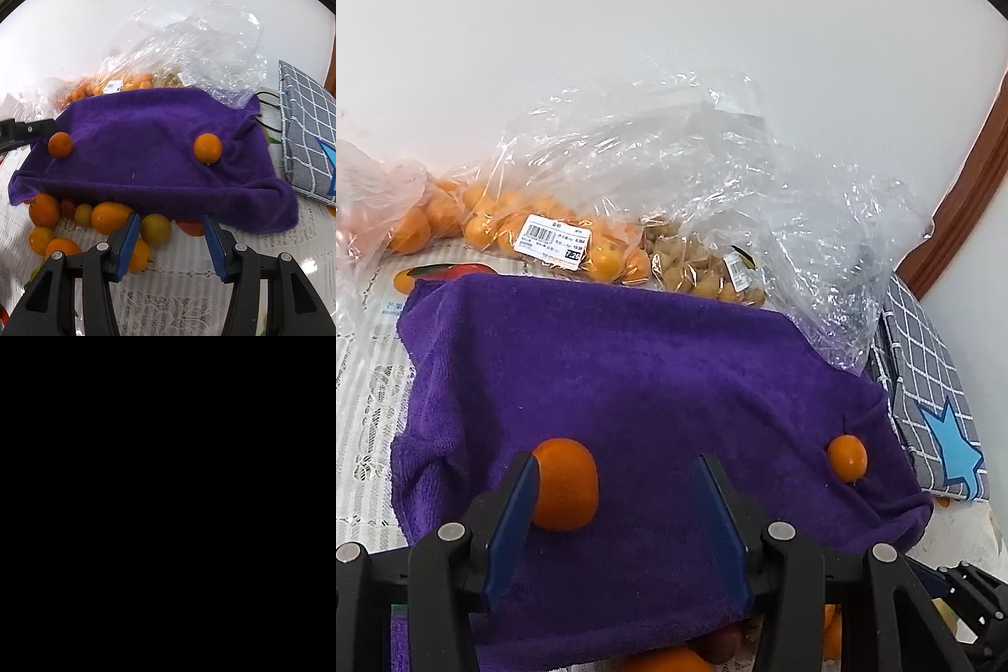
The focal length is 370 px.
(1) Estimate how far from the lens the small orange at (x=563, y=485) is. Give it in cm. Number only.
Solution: 13.3
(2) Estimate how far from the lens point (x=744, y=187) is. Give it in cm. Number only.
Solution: 33.0
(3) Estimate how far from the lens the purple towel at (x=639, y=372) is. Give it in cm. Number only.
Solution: 24.4
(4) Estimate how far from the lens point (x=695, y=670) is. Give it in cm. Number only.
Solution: 9.9
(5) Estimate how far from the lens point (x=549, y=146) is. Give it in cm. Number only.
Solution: 28.8
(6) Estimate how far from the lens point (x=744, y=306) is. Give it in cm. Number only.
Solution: 30.0
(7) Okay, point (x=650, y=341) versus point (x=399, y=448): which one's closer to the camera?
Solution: point (x=399, y=448)
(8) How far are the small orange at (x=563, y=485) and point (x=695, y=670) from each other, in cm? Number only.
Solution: 9.7
